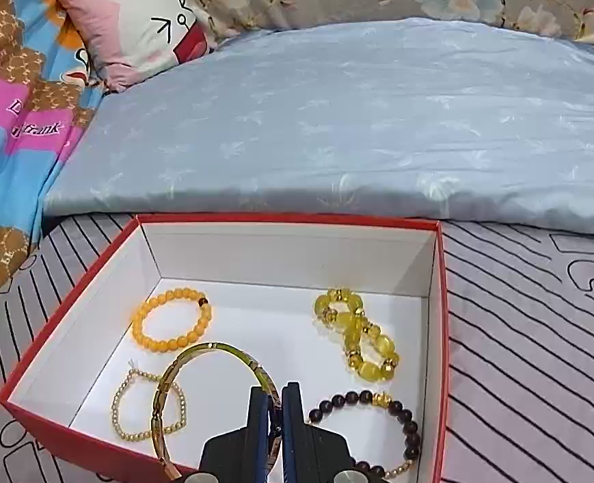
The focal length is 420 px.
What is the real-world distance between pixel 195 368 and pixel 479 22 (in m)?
1.081

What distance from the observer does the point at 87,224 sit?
0.460 meters

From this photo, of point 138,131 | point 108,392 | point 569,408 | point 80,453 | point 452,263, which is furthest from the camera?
point 138,131

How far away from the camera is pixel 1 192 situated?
1.511 ft

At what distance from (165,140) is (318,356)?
1.256 feet

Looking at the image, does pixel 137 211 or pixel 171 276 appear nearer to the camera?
pixel 171 276

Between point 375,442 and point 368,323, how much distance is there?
8.0cm

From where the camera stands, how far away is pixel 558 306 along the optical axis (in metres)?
0.273

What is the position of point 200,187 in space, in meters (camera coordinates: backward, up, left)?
(-0.414, 0.055, 0.095)

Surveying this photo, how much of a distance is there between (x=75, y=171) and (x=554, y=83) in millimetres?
790

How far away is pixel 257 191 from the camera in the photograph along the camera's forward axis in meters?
0.398

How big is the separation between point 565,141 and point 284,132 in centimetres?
34.9

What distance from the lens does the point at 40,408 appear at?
213 millimetres

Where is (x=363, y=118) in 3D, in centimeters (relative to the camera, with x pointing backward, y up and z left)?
(-51.3, 15.5, -8.3)

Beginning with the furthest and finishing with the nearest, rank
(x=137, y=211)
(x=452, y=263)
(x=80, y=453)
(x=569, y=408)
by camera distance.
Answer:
(x=137, y=211) > (x=452, y=263) > (x=569, y=408) > (x=80, y=453)

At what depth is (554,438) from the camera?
19.3cm

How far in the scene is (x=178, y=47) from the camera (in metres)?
0.941

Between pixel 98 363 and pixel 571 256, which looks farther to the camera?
pixel 571 256

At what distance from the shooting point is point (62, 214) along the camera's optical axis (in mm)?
468

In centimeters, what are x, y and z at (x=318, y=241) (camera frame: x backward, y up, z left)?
(-29.7, 0.0, -1.5)

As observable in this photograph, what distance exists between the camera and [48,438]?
0.188 m

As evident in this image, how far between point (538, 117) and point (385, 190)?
12.39 inches

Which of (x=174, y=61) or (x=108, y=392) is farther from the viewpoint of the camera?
(x=174, y=61)
